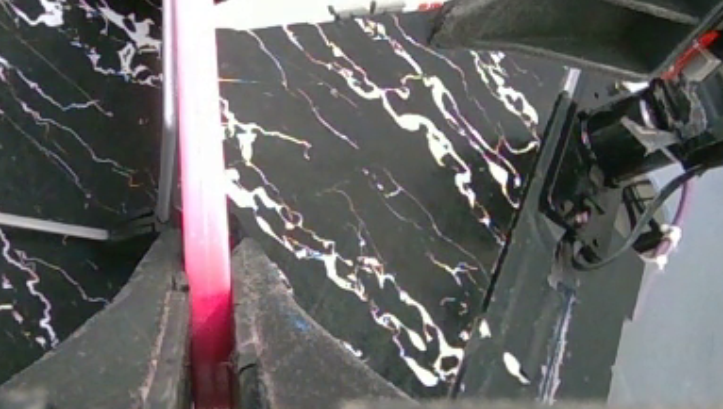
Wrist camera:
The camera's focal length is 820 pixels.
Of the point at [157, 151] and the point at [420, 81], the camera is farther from the point at [420, 81].
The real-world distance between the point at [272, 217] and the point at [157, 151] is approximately 77 mm.
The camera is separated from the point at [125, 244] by 384 mm.
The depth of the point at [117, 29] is 421 mm.
